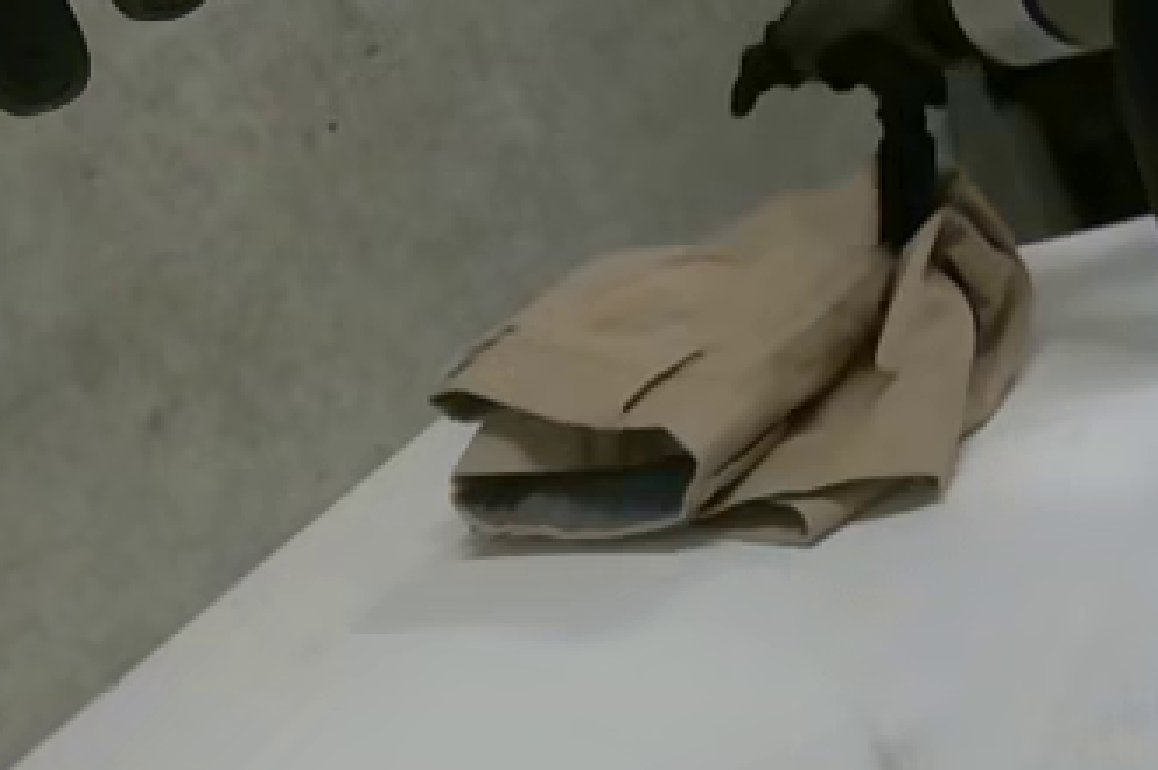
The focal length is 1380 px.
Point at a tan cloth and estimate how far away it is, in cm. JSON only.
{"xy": [757, 379], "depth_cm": 55.1}
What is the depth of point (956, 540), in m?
0.466
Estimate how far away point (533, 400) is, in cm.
60.7
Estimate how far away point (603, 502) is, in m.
0.593
